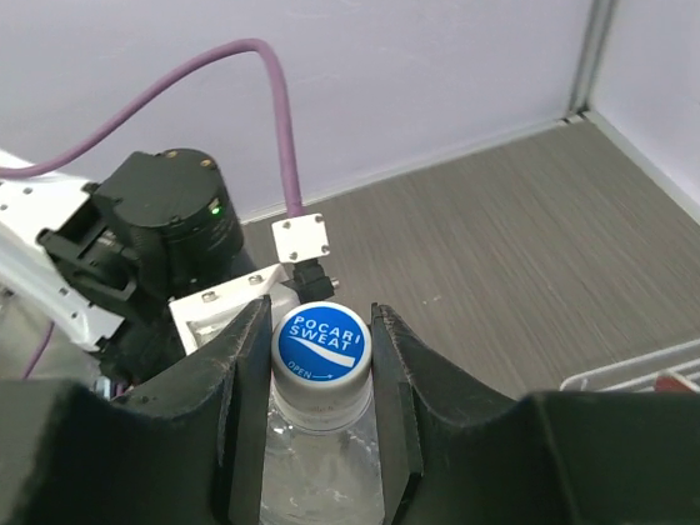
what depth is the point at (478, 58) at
76.0 cm

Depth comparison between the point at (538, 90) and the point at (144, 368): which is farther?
The point at (538, 90)

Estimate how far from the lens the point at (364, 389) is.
13.8 cm

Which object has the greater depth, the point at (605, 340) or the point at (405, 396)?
The point at (605, 340)

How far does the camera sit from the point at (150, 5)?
58.5 cm

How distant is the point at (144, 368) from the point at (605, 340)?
53.2 cm

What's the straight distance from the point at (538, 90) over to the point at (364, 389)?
83.6 cm

